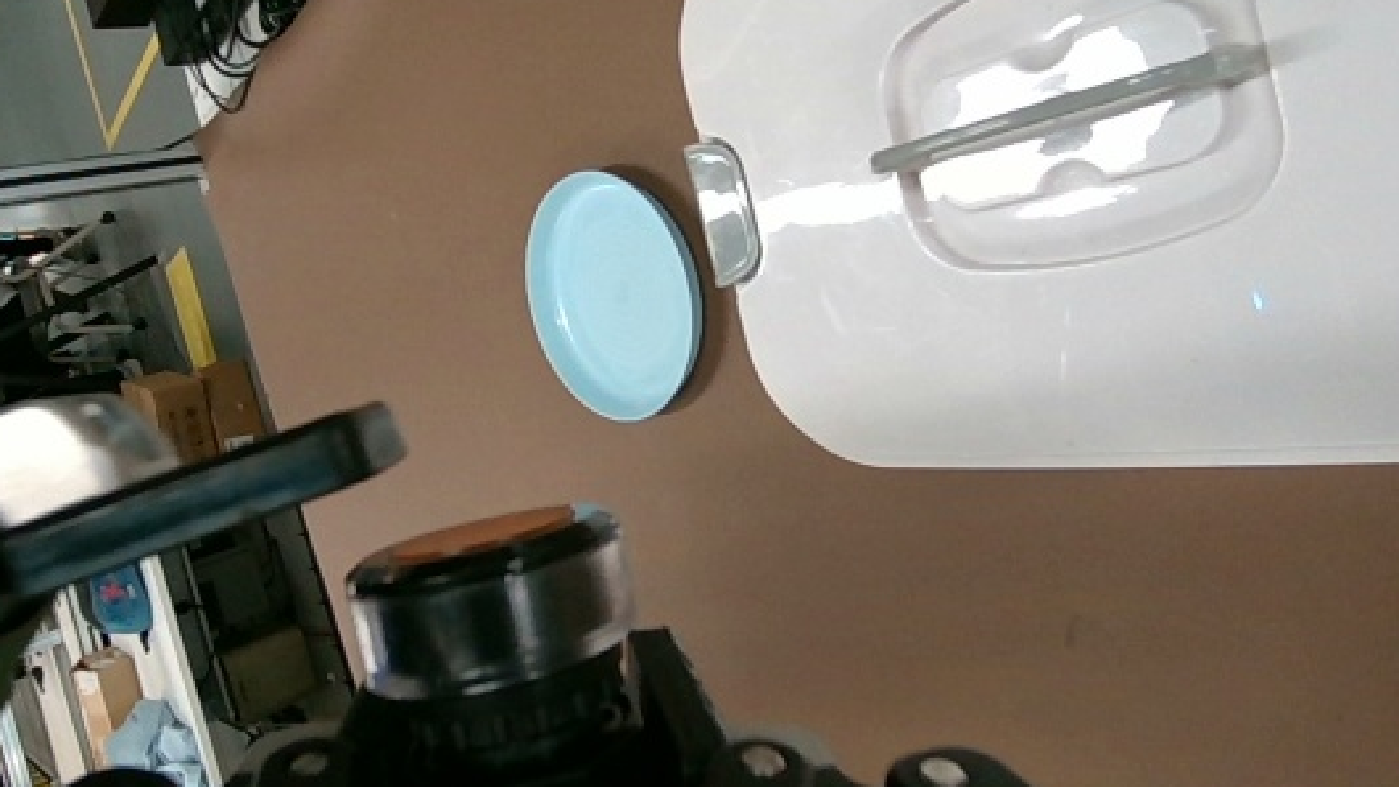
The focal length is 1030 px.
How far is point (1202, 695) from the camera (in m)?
0.480
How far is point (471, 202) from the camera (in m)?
0.879
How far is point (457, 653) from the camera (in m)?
0.116
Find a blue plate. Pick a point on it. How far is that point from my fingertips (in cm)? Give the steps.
Where the fingertips would meet: at (538, 674), depth ≈ 16.4 cm
Blue plate: at (613, 283), depth ≈ 73.4 cm
Forward = object depth − fingertip depth = 73.4 − 16.4 = 57.0 cm
Right of the fingertips ≈ 1.7 cm
Down from the fingertips ≈ -7.3 cm
Straight-line distance = √(forward² + right² + down²) = √(57.0² + 1.7² + (-7.3)²) = 57.5 cm
